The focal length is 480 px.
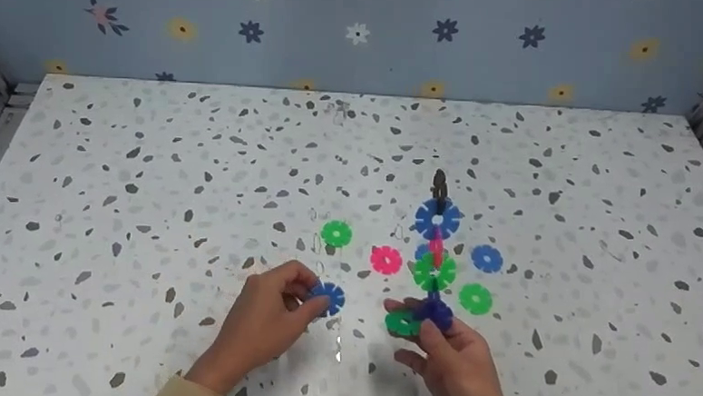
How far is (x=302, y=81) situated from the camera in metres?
0.806

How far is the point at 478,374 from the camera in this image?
1.458 ft

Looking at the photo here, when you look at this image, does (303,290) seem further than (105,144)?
No

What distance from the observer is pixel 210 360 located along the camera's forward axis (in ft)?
1.415

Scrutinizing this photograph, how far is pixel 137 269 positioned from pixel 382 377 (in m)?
0.336

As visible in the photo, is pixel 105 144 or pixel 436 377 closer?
pixel 436 377

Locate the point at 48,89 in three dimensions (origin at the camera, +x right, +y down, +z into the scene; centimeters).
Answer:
(-50.1, -18.1, 75.8)

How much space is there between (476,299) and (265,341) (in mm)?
306

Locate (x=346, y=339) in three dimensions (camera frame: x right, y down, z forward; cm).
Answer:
(-0.7, 17.1, 57.6)

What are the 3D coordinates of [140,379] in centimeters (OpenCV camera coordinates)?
(-24.1, 20.7, 52.1)

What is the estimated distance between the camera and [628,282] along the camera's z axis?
66.9cm

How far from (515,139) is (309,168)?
1.118ft

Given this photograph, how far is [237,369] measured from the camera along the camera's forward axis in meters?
0.425

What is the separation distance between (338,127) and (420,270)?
37.1cm

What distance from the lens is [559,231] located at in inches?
27.76

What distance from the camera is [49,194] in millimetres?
644

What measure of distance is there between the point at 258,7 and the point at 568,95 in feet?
1.741

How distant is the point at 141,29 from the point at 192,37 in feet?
0.256

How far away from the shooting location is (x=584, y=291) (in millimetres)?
653

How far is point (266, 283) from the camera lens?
459 millimetres
